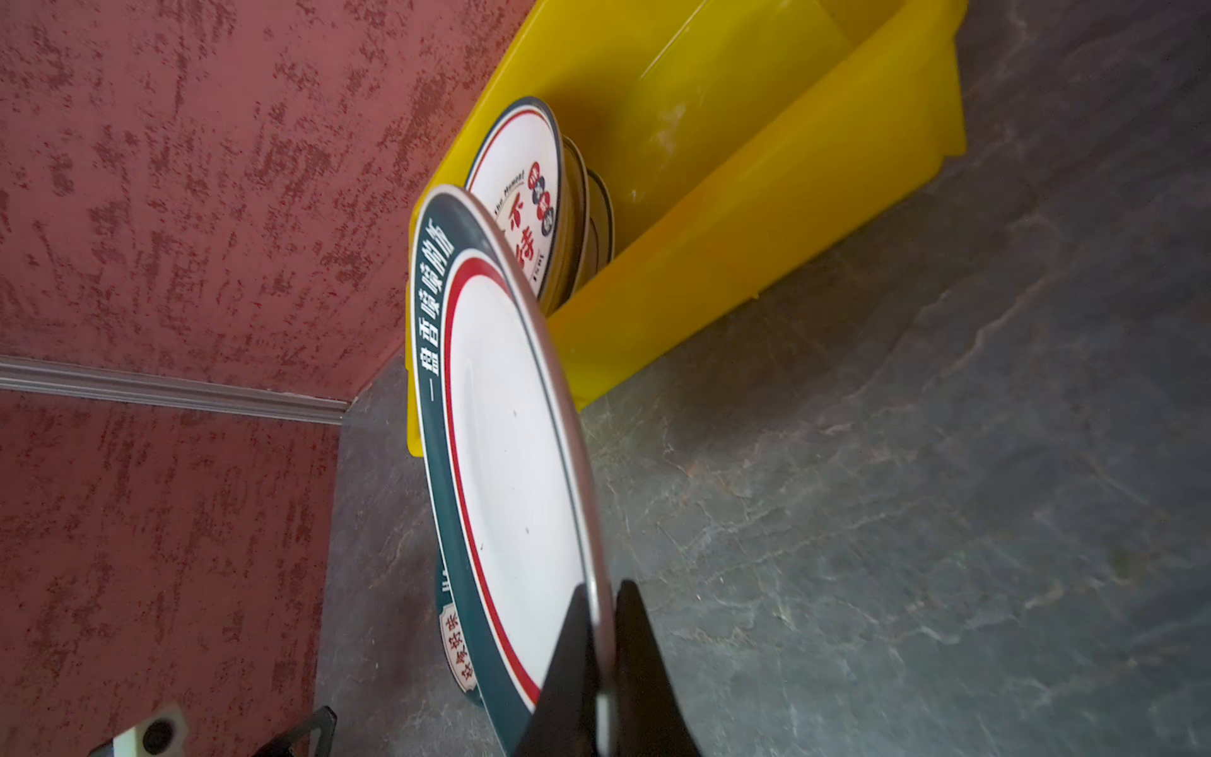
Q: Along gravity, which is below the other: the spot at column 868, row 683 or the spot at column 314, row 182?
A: The spot at column 868, row 683.
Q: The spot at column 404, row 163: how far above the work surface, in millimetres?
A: 114 mm.
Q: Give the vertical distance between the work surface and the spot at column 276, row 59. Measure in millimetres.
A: 221 mm.
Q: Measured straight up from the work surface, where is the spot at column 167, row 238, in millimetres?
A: 267 mm.
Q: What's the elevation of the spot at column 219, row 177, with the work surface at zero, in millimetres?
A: 238 mm.
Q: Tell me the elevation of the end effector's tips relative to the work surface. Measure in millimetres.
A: 150 mm.
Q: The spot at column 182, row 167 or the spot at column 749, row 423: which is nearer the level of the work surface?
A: The spot at column 749, row 423.
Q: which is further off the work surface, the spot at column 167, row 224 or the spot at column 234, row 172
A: The spot at column 167, row 224.
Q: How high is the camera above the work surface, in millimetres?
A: 225 mm.
